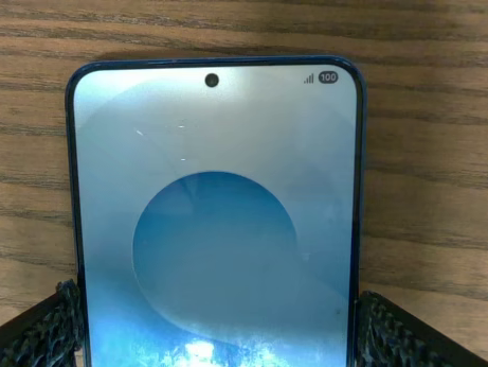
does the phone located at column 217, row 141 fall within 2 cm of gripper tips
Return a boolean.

False

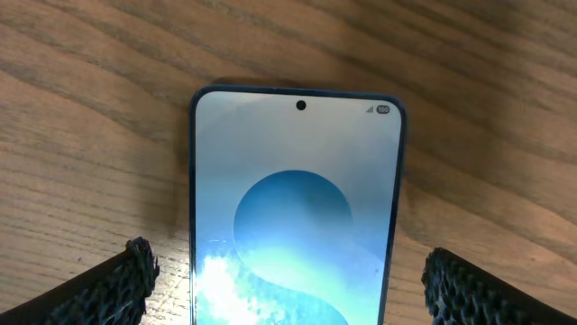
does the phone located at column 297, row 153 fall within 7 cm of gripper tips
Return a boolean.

True

